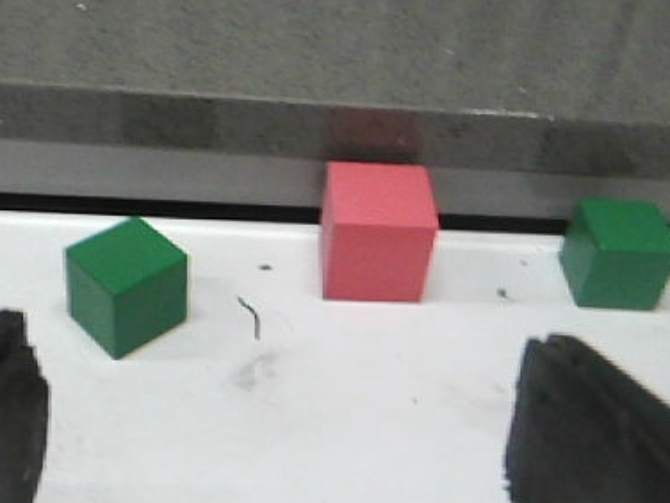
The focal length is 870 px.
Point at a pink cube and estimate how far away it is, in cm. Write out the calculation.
Position in the image: (378, 209)
Endpoints: (379, 164), (379, 300)
Apparent size = 300 − 164 = 136 px
Actual size ≈ 8.0 cm
Distance = focal length × actual size ÷ apparent size = 870 × 8.0 ÷ 136 = 51.2 cm
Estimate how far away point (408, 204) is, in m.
0.50
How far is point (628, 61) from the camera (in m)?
0.60
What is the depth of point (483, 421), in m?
0.45
